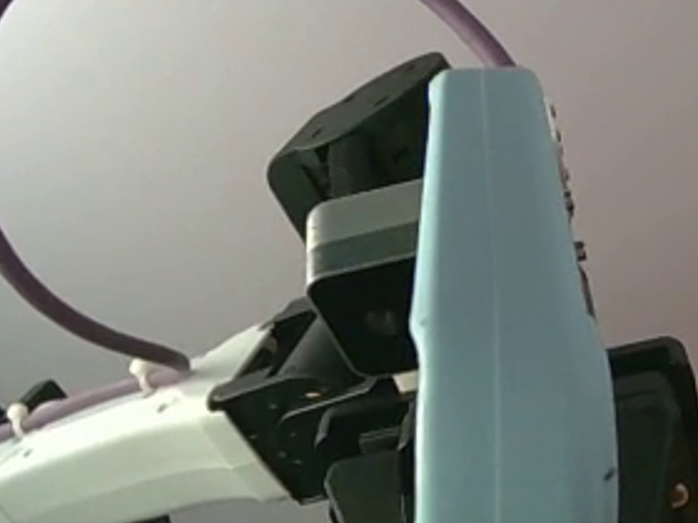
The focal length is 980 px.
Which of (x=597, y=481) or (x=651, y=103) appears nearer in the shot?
(x=597, y=481)

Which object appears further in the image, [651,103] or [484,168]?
[651,103]

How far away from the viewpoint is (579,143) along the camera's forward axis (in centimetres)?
73.0

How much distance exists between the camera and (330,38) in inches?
27.88

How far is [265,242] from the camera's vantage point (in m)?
0.77

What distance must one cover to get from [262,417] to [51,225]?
0.47 metres

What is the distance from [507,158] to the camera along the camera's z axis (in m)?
0.09

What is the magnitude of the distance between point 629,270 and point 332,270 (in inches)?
23.29

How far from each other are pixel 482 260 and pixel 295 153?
0.24 m

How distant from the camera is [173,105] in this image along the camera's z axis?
742 mm

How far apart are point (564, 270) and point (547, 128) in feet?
0.07

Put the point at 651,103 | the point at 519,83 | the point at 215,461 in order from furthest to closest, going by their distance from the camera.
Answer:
the point at 651,103 > the point at 215,461 > the point at 519,83

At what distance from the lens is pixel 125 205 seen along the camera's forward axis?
0.78m

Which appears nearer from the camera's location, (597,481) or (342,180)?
(597,481)

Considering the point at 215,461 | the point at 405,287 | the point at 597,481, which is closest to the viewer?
the point at 597,481

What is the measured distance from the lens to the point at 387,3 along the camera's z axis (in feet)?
2.28

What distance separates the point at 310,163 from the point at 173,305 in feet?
1.66

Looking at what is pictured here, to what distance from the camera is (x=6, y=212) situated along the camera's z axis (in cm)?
79.1

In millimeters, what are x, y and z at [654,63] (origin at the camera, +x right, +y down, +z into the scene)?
(227, -148, 700)

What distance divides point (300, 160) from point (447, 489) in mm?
254

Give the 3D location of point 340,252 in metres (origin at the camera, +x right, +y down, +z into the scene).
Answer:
(-0.001, -0.002, 0.218)

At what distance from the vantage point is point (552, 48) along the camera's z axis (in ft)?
2.32

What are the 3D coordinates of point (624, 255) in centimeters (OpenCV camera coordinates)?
(21.9, -0.5, 75.6)
